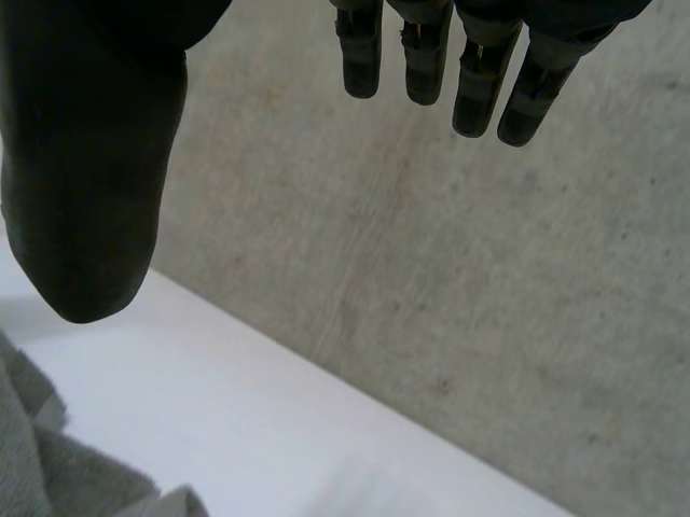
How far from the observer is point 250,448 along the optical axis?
1.553 ft

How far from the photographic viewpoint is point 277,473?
452 millimetres

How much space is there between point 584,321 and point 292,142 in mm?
532

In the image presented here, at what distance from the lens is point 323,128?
2.362ft

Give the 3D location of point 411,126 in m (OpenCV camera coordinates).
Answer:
(0.109, -0.200, 0.662)

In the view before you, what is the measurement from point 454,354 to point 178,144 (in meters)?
0.655

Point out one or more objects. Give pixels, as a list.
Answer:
- towel (64, 474)

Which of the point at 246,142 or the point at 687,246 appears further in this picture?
the point at 246,142

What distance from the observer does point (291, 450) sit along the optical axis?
49.4 centimetres

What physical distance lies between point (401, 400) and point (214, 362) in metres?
0.291

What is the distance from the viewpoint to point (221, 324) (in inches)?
29.03

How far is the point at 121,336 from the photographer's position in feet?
1.954

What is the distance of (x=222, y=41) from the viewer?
806mm

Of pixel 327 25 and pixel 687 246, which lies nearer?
pixel 687 246

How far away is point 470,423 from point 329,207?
40.1cm

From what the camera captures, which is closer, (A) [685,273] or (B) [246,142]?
(A) [685,273]

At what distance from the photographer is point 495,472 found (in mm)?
597

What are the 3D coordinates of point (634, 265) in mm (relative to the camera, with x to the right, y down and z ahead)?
(380, 14, 545)
